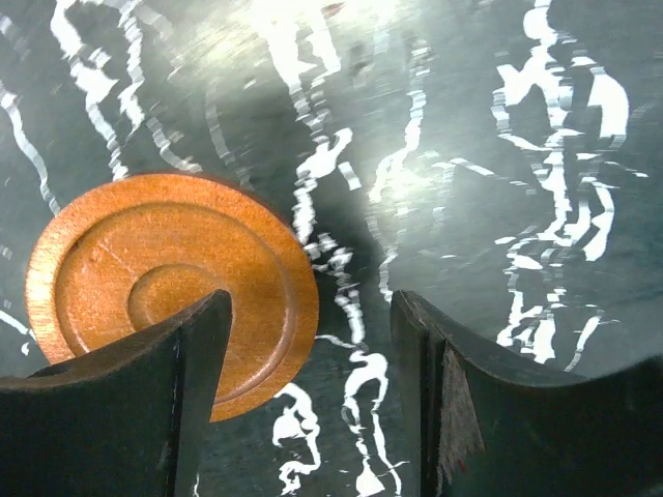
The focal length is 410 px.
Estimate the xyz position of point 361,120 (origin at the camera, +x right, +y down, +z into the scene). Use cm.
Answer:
(1.1, -4.9, 15.0)

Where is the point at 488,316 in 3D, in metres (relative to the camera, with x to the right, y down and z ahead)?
(0.073, 0.030, 0.189)

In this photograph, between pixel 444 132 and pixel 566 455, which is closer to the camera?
pixel 566 455

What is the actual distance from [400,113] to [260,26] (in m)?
0.057

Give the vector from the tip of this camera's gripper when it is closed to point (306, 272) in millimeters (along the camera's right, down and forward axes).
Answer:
(-2, -9, 6)

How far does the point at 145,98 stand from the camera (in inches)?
5.49

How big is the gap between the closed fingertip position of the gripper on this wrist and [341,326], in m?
0.038

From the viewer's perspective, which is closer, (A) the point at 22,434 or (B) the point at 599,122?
(A) the point at 22,434

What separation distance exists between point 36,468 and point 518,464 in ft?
0.218

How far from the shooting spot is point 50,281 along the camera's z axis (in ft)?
0.473

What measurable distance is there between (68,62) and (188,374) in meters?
0.111

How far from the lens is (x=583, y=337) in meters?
0.200

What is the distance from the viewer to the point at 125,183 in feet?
0.443

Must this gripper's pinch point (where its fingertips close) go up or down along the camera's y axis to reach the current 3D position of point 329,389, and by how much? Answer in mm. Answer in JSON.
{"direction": "down", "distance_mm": 49}

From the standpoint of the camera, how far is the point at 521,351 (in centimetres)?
19.9

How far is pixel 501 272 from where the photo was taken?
181mm

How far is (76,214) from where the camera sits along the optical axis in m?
0.137

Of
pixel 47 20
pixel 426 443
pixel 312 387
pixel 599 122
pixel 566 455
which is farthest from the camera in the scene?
pixel 312 387

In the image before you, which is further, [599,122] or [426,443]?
[599,122]

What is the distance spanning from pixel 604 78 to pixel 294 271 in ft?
0.460

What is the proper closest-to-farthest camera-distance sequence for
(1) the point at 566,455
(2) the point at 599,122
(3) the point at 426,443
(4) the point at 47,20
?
(1) the point at 566,455, (3) the point at 426,443, (4) the point at 47,20, (2) the point at 599,122

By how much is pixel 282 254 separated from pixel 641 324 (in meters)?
0.184

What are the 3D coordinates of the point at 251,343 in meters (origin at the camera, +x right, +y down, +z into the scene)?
(-0.033, 0.037, 0.166)

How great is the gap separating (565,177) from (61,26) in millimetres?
192

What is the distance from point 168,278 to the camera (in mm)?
155

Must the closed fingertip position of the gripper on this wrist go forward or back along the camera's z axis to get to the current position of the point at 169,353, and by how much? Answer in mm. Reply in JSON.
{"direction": "back", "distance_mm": 60}

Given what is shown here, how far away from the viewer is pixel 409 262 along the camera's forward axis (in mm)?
174
